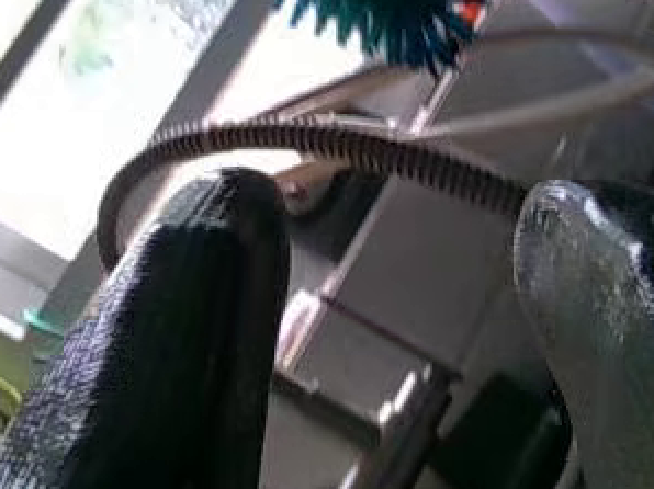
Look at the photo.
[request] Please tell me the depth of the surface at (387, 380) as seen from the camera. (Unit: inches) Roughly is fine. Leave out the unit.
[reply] 17
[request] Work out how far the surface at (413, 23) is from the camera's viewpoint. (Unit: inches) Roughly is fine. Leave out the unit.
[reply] 13
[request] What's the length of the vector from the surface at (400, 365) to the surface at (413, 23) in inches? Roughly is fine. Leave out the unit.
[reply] 7
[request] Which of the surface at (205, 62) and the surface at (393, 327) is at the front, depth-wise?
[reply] surface at (393, 327)
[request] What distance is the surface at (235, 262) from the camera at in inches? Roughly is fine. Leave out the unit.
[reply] 3
